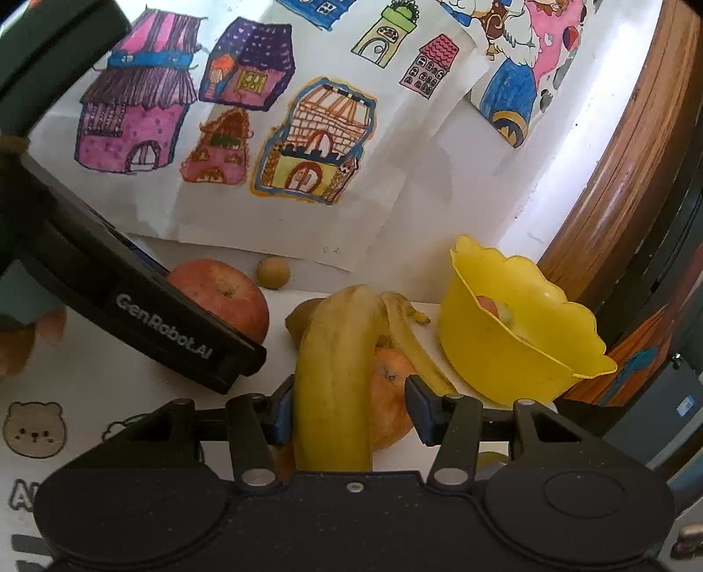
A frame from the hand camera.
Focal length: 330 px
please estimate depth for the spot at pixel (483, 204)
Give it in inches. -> Approximately 14.5 in
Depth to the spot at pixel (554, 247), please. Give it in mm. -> Approximately 372 mm
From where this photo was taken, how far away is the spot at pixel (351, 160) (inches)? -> Approximately 9.8 in
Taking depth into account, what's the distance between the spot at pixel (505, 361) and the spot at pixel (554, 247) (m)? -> Approximately 0.222 m
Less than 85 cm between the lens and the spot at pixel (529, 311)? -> Yes
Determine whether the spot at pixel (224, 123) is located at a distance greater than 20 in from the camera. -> No
